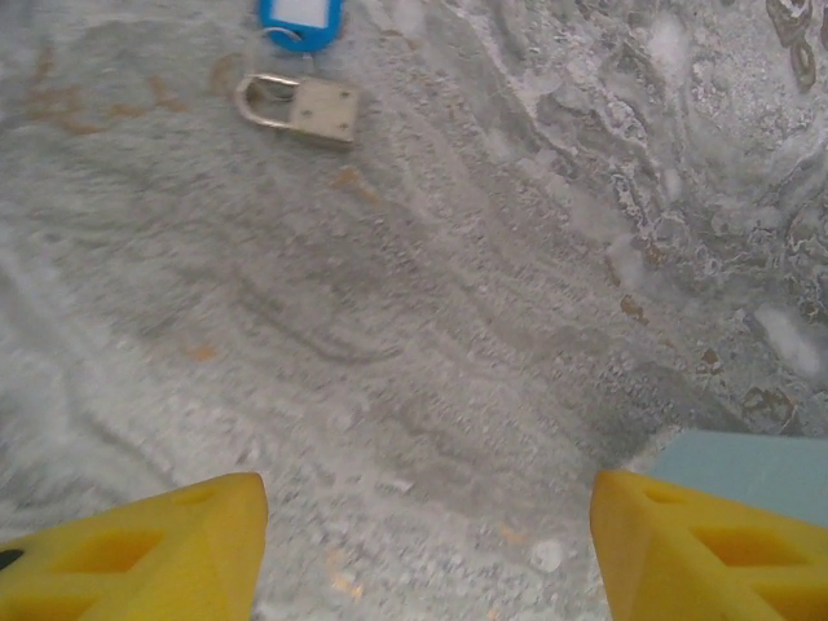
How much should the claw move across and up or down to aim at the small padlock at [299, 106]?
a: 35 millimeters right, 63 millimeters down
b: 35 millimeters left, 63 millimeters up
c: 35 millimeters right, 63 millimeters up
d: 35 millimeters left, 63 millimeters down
b

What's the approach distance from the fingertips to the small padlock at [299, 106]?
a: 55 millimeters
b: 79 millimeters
b

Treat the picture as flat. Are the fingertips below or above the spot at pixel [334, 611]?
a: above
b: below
a

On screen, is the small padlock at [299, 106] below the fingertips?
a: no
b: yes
a

